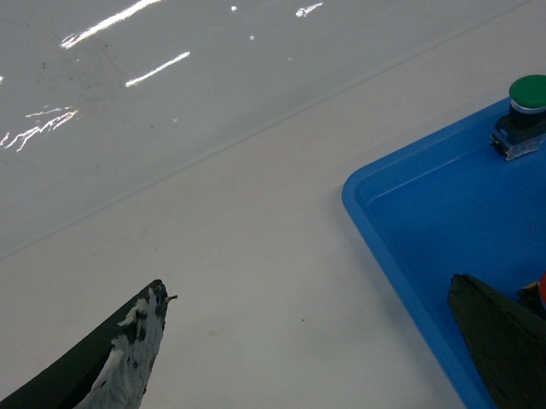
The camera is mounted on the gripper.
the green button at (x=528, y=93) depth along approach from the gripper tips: 22.2 centimeters
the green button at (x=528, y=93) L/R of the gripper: Right
